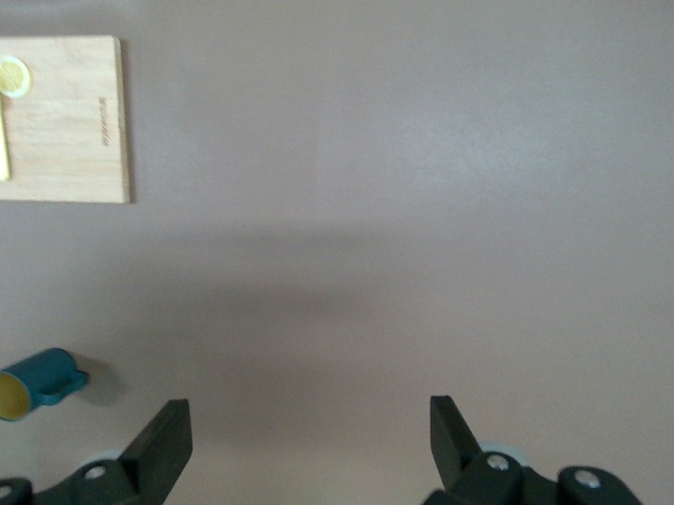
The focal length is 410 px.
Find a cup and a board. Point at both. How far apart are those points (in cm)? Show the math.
Cup: pixel (38, 381), depth ≈ 61.2 cm
Board: pixel (63, 121), depth ≈ 60.5 cm
Offset across the image ≈ 39.5 cm
Depth offset = 61.2 − 60.5 = 0.7 cm
Distance = √(offset across the image² + depth offset²) = √(39.5² + 0.7²) = 39.5 cm
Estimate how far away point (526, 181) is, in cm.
54.6
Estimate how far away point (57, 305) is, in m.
0.681
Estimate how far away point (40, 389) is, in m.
0.609
